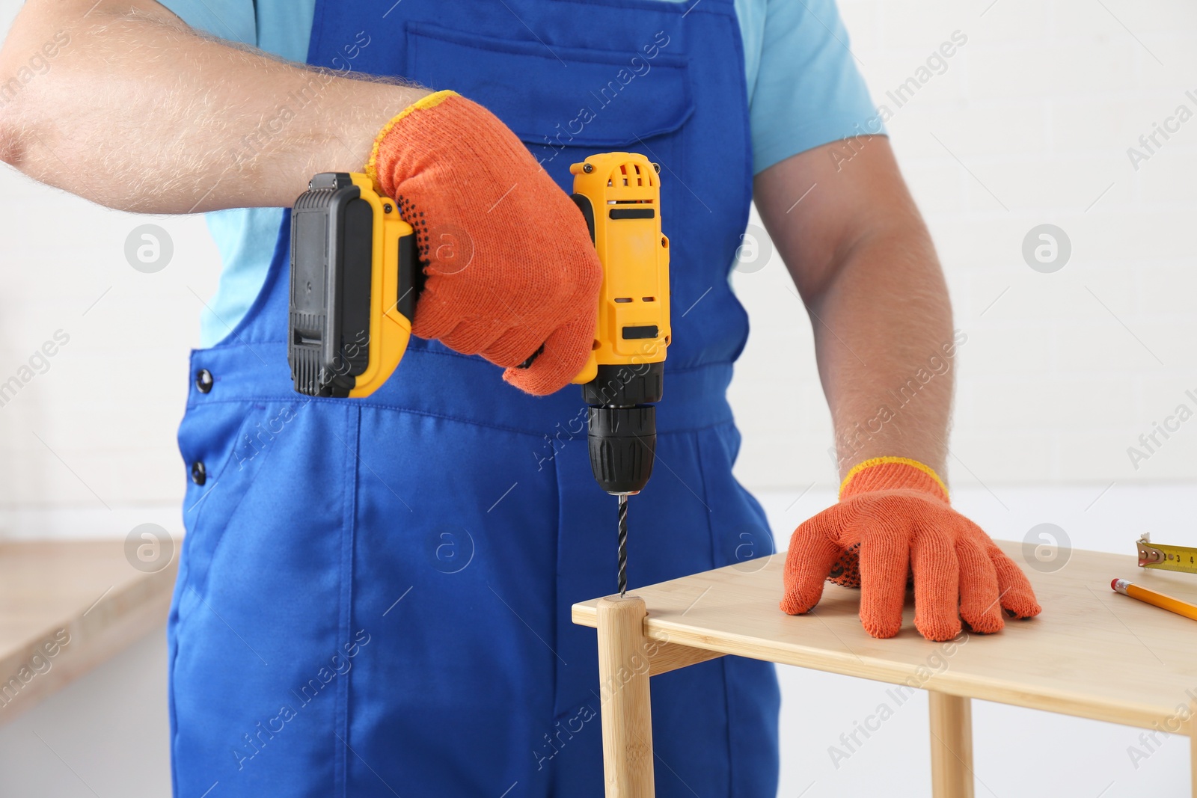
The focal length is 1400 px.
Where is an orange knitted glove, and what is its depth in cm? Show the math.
Location: (491, 241)
Endpoints: (417, 103), (565, 383)
Span in the image = √((565 − 417)² + (383 − 103)²) = 317 px
Real span ≈ 16.2 cm
Distance = focal length × real span / span in the image = 1400 × 16.2 / 317 = 71.5 cm
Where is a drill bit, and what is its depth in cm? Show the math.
Location: (622, 544)
Endpoints: (622, 493), (622, 594)
Span in the image = 594 − 493 = 101 px
Real span ≈ 5.7 cm
Distance = focal length × real span / span in the image = 1400 × 5.7 / 101 = 79.0 cm
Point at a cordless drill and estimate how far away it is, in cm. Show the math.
Location: (388, 281)
Endpoints: (291, 267), (668, 339)
Span in the image = √((668 − 291)² + (339 − 267)²) = 384 px
Real span ≈ 19.1 cm
Distance = focal length × real span / span in the image = 1400 × 19.1 / 384 = 69.6 cm
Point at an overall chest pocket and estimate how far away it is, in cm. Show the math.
Location: (564, 92)
Endpoints: (408, 59), (686, 119)
Span in the image = √((686 − 408)² + (119 − 59)²) = 284 px
Real span ≈ 18.4 cm
Distance = focal length × real span / span in the image = 1400 × 18.4 / 284 = 90.7 cm
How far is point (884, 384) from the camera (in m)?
0.955
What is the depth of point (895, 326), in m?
0.979
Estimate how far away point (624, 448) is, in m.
0.778
